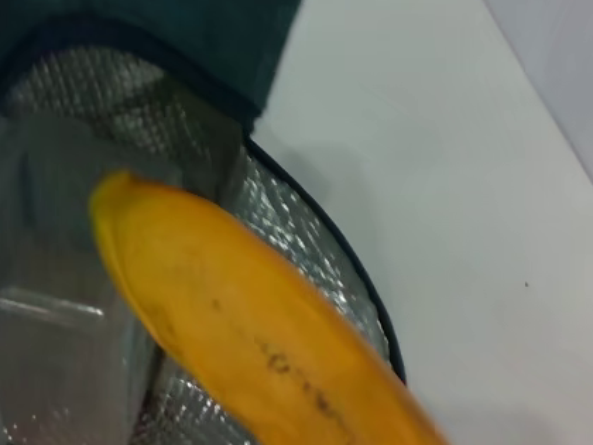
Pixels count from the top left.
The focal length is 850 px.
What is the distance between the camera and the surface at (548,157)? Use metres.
0.480 meters.

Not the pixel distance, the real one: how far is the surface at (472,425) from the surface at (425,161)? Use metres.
0.144 meters.

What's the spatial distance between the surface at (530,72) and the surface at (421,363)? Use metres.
0.174 meters.

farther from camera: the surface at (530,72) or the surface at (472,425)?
The surface at (530,72).

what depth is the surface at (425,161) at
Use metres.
0.469 meters.

